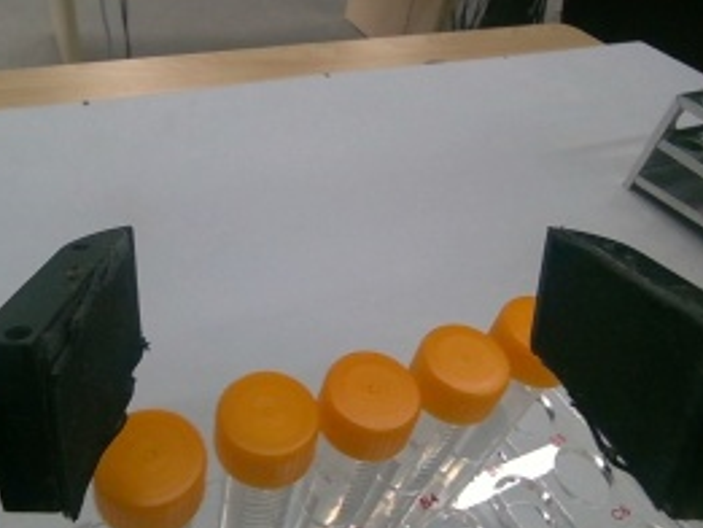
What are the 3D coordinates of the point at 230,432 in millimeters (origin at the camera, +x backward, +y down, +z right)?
(-109, 32, -23)

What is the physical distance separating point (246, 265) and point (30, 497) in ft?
0.824

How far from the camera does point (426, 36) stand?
25.43 inches

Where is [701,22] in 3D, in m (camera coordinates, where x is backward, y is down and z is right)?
(-1.226, -0.473, 0.678)

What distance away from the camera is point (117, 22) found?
1.471 meters

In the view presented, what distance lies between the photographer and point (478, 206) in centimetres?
39.6

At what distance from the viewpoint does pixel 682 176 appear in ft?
1.392

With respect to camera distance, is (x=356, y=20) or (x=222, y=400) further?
(x=356, y=20)

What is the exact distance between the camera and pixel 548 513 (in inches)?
9.76

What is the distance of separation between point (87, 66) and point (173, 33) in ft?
5.581

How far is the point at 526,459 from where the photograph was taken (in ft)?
0.865

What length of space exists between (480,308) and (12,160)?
11.57 inches

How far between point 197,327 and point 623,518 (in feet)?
0.654

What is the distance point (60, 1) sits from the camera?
1.410 m

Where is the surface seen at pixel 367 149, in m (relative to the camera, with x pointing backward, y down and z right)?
(-0.423, -0.082, 0.010)

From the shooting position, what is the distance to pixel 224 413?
0.365 ft

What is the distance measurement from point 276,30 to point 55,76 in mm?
1858

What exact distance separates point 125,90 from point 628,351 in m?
0.460

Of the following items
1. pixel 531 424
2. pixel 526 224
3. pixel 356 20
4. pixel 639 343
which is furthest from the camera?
pixel 356 20

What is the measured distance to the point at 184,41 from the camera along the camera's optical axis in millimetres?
1962

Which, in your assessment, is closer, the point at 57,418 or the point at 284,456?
the point at 57,418

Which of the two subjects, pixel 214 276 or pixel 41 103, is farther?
pixel 41 103

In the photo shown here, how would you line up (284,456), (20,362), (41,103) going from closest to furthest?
(20,362) < (284,456) < (41,103)
